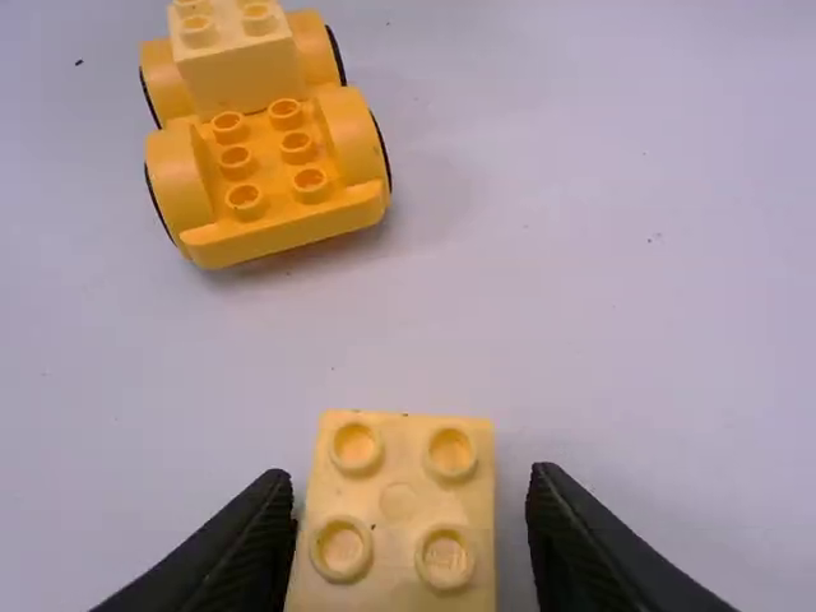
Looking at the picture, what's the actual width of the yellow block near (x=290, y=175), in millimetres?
about 55 mm
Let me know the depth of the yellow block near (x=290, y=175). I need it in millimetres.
about 128 mm
